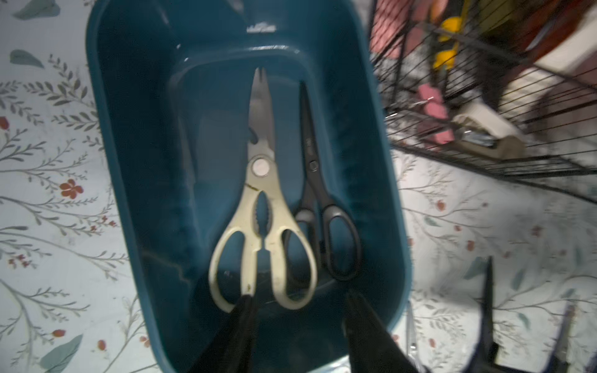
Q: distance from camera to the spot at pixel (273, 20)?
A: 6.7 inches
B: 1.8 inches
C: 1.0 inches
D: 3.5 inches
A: A
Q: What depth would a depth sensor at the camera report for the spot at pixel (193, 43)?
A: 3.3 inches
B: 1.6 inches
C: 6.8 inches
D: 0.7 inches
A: C
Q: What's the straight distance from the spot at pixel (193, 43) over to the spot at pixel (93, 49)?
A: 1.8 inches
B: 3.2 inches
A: B
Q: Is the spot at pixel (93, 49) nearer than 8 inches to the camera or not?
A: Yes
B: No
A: A
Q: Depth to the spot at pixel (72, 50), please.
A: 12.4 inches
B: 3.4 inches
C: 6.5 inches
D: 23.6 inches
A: C
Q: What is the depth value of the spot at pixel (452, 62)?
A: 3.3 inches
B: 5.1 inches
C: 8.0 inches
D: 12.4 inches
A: C
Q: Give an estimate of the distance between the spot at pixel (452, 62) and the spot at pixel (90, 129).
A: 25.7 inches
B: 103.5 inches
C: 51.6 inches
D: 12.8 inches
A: D
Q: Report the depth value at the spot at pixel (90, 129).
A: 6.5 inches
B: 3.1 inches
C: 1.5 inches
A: A
